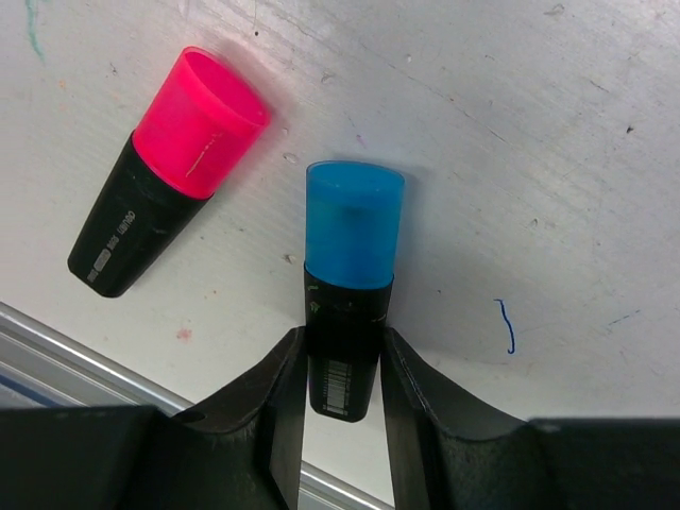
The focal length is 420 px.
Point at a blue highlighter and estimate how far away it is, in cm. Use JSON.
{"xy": [355, 199], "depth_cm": 10.5}
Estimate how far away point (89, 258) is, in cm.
14.8
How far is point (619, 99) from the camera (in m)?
0.09
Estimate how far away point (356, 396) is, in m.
0.15
